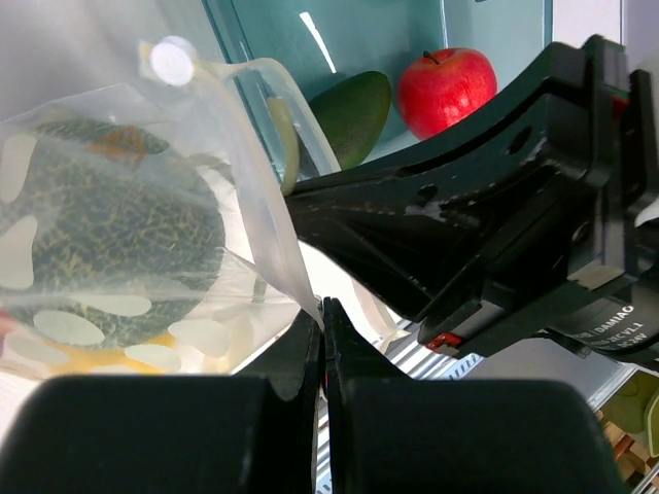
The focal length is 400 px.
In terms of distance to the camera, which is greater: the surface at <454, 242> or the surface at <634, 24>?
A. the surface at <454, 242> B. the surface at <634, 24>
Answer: B
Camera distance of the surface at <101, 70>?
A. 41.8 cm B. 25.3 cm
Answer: B
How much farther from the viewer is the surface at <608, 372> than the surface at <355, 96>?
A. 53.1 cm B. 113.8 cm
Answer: A
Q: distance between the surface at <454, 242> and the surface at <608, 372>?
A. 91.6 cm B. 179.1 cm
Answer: A
